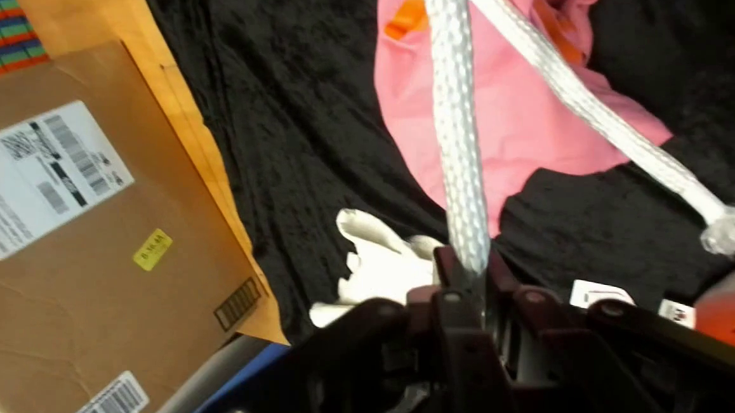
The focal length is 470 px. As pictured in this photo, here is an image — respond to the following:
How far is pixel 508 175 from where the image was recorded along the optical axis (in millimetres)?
374

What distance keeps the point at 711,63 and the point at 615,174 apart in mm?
96

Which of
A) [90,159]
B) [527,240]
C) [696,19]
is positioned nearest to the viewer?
[696,19]

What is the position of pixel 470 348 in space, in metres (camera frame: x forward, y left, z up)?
(0.096, -0.022, -0.030)

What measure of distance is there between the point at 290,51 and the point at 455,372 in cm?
40.7

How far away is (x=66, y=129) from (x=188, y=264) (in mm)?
210

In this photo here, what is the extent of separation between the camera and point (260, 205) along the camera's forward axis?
58.2 cm

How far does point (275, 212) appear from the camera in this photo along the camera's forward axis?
0.59 m

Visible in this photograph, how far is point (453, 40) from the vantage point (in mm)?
140

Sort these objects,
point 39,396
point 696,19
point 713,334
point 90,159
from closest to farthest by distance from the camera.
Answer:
point 696,19 < point 713,334 < point 39,396 < point 90,159

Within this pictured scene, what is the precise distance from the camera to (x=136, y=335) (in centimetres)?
55.1

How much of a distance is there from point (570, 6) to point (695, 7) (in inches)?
2.81

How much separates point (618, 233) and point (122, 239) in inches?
20.38

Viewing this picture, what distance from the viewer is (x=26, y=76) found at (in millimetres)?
479

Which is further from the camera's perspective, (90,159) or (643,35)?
(90,159)

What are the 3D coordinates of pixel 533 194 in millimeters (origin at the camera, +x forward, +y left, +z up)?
(398, -144, 10)

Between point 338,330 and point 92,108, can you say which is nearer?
point 338,330

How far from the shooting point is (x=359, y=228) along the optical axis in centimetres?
50.2

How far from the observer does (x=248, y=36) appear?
0.46 metres

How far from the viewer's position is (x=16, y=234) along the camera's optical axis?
0.46m

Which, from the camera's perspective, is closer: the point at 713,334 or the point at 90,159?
the point at 713,334

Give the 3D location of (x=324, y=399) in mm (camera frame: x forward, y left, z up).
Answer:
(94, 9, -39)

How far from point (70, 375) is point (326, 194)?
32.6 cm
